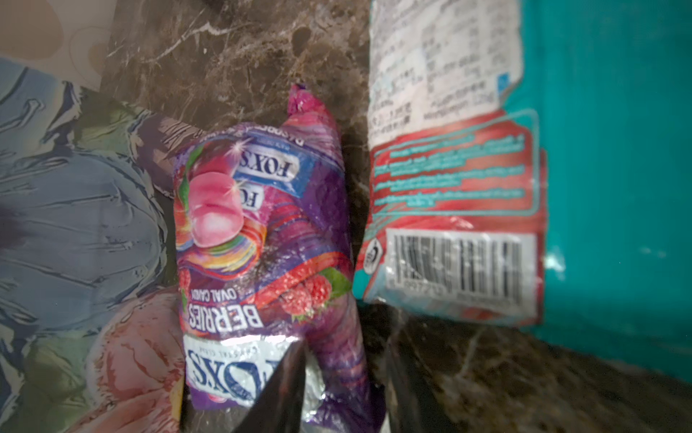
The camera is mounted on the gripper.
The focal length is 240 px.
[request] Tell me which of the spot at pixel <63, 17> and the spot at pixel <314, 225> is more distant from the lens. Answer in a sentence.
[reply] As for the spot at pixel <63, 17> and the spot at pixel <314, 225>, the farther away is the spot at pixel <63, 17>.
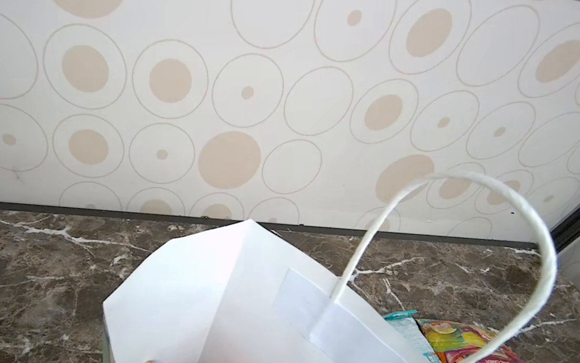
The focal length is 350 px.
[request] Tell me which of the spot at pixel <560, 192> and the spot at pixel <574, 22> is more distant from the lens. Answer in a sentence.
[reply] As for the spot at pixel <560, 192> and the spot at pixel <574, 22>, the farther away is the spot at pixel <560, 192>.
